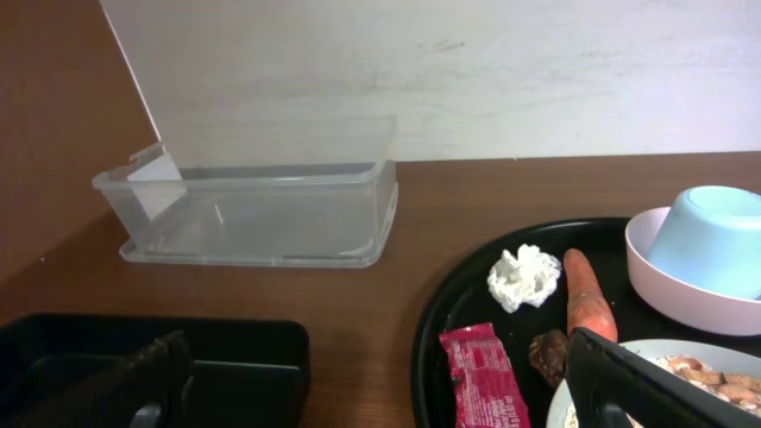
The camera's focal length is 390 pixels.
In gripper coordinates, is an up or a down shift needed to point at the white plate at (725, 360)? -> Move down.
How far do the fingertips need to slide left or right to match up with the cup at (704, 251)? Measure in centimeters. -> Just about 22.9 centimeters right.
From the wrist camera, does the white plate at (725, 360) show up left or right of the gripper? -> The white plate at (725, 360)? right.
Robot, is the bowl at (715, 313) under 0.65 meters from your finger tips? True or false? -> True
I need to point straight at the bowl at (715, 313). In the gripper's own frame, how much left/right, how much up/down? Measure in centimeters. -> Move 23.3 centimeters right and 10.7 centimeters down.
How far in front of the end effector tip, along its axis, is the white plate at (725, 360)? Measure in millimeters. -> 108 millimeters forward.
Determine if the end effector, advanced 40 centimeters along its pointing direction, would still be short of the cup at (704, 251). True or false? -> False
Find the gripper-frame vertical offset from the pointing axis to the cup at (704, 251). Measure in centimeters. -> Move 7.1 centimeters down.
